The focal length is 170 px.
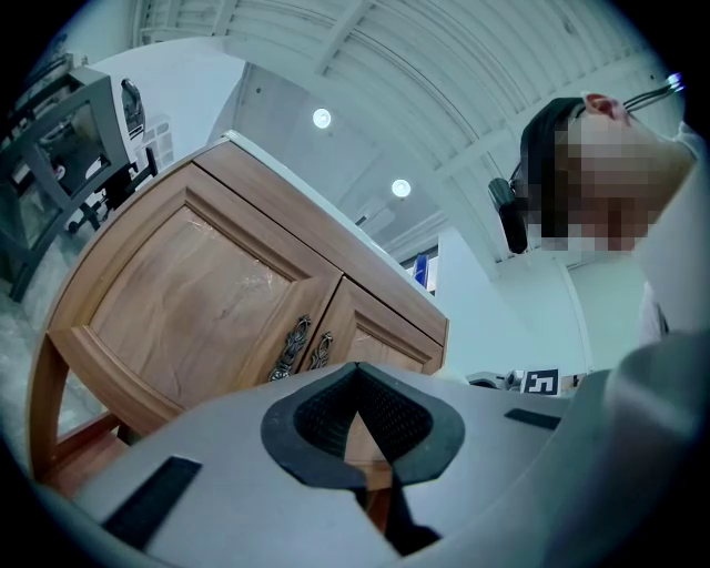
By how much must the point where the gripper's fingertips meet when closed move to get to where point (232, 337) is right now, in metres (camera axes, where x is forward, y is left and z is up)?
(0.038, 0.137, -0.005)

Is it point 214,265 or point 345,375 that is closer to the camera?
point 345,375

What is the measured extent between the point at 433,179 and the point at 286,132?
3791 mm

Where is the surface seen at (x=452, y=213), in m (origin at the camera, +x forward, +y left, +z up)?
(2.116, -1.378, 0.990)

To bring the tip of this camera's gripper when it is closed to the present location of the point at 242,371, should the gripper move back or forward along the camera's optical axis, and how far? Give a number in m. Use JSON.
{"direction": "forward", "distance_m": 0.033}

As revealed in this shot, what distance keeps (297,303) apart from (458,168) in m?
2.45

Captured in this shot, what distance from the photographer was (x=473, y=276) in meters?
2.96

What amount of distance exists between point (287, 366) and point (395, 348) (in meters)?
0.17

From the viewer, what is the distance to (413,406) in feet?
0.20

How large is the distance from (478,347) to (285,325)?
3.00m

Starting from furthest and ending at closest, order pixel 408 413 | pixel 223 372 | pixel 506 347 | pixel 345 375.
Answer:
pixel 506 347
pixel 223 372
pixel 345 375
pixel 408 413

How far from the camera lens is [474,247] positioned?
2351 mm

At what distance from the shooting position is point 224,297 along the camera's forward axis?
155 millimetres

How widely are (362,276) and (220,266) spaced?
0.631ft

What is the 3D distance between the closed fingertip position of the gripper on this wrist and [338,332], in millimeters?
107

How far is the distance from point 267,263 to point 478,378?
0.39 metres

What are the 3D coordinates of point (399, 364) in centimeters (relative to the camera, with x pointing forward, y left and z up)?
(26.3, -7.5, -13.9)

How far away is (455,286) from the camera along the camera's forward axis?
320.1 cm

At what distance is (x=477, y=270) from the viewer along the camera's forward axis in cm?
294.1

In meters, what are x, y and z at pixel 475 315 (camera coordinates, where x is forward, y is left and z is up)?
(2.537, -2.080, -0.577)

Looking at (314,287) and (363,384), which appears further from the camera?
(314,287)

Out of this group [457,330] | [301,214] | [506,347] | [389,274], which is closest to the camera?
[301,214]

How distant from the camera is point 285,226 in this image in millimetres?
211

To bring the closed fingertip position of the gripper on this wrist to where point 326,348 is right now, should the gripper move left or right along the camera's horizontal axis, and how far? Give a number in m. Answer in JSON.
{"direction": "left", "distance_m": 0.043}

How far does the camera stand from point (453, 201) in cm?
202.9

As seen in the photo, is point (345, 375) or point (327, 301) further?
point (327, 301)

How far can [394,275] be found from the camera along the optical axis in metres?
0.31
